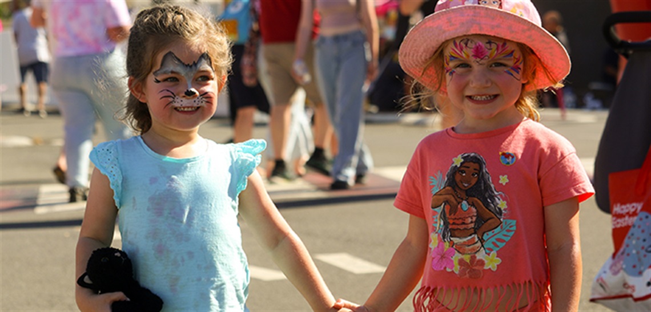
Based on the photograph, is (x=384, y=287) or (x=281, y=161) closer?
(x=384, y=287)

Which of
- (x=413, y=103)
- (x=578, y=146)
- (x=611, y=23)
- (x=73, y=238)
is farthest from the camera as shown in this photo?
(x=578, y=146)

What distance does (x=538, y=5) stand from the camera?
943 inches

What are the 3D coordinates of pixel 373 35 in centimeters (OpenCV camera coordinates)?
(40, -101, 846)

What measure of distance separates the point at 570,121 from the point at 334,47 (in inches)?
429

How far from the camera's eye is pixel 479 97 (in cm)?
302

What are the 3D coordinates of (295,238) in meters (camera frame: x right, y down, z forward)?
(-0.09, 0.26, 3.17)

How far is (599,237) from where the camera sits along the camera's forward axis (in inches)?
268

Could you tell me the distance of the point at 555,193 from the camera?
9.52 feet

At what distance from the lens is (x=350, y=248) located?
652 cm

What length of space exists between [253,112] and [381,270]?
3.78 meters

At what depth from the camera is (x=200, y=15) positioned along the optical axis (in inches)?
123

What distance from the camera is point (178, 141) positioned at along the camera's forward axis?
303cm

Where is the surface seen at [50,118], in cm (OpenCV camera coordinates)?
(-508, -69, 1881)

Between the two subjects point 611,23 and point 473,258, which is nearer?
point 473,258

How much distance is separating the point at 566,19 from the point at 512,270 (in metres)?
22.1

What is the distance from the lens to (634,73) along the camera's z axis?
4559 millimetres

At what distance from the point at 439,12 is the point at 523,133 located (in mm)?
449

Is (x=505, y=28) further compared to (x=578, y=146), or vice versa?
(x=578, y=146)

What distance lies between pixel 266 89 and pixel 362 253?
3453mm

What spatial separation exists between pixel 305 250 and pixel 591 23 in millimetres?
22012

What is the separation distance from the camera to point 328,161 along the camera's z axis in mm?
9680

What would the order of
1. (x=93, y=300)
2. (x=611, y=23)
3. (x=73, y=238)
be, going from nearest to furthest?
(x=93, y=300), (x=611, y=23), (x=73, y=238)
